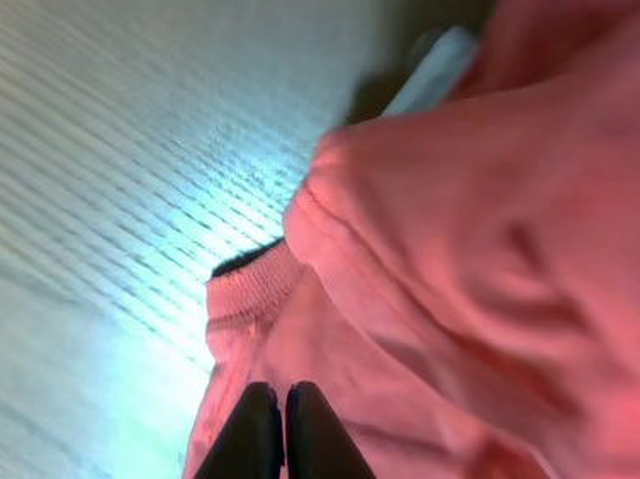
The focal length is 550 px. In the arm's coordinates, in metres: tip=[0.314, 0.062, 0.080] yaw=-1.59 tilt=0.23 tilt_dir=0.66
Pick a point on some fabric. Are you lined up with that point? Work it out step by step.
Fabric: pixel (550, 197)
Spot straight below the gripper: (319, 248)
Offset right in the image ≈ 0.067 m
Offset up in the image ≈ 0.019 m
Image right, in the arm's axes = (cos(yaw), sin(yaw)) = (cos(-1.59), sin(-1.59)) = (-0.019, -1.000)
Image up, in the arm's axes = (-sin(yaw), cos(yaw)) = (1.000, -0.019)
Move = offset right * image right + offset up * image up = 0.067 * (-0.019, -1.000) + 0.019 * (1.000, -0.019) = (0.018, -0.067) m
Goal = tip + move = (0.314, 0.062) + (0.018, -0.067) = (0.332, -0.005) m
Distance to move = sqrt(0.018^2 + (-0.067)^2) = 0.069 m
Lined up (within 0.02 m)? 0.069 >= 0.02, so no
